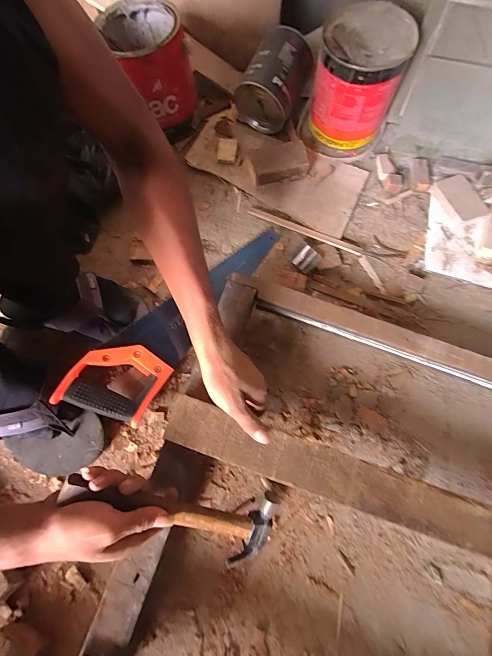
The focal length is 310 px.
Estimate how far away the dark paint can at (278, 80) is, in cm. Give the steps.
Endpoints: (299, 33), (250, 127)
Physical span ≈ 20.7 cm
Span in the image = √((299 - 250)² + (127 - 33)²) = 106 px
Depth = focal length × physical span / span in the image = 310 × 20.7 / 106 = 60.5 cm
